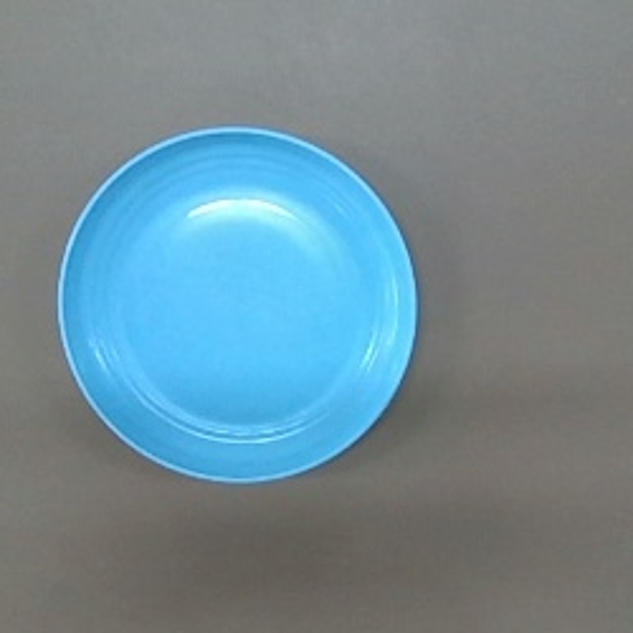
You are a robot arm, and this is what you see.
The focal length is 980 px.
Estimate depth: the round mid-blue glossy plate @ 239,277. It's roughly 558mm from the lens.
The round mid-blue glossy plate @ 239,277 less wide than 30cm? Yes
